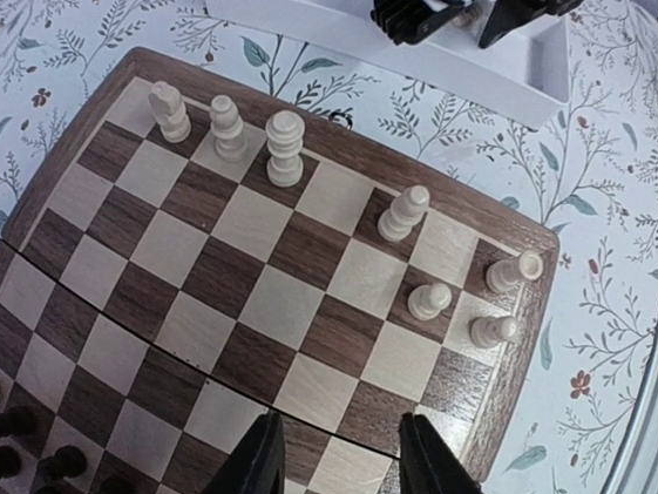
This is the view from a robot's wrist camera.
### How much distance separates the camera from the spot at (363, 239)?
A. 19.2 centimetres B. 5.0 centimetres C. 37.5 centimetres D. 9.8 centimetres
A

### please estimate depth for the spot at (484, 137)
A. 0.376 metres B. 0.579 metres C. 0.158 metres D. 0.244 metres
D

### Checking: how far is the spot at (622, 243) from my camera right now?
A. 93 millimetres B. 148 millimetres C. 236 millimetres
C

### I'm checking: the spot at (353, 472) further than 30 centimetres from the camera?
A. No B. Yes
A

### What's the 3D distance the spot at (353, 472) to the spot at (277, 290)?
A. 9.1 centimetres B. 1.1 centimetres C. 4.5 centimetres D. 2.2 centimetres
A

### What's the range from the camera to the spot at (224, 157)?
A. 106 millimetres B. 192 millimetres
B

